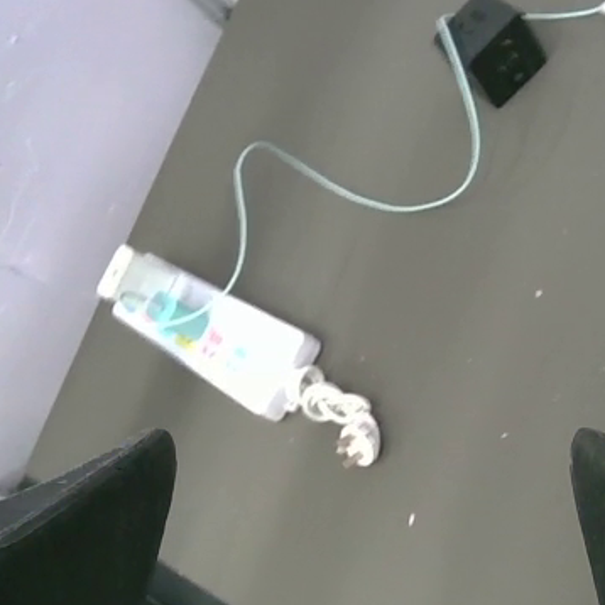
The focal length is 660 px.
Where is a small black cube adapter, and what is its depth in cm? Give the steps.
Location: (502, 56)
Opposite edges: (460, 11), (528, 79)
Apparent size = √((528 - 460)² + (79 - 11)²) = 96 px
Real size ≈ 7.9 cm
Depth = focal length · real size / apparent size = 660 · 7.9 / 96 = 54.3 cm
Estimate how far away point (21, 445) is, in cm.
85.7
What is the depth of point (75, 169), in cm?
85.3
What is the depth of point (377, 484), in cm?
50.1
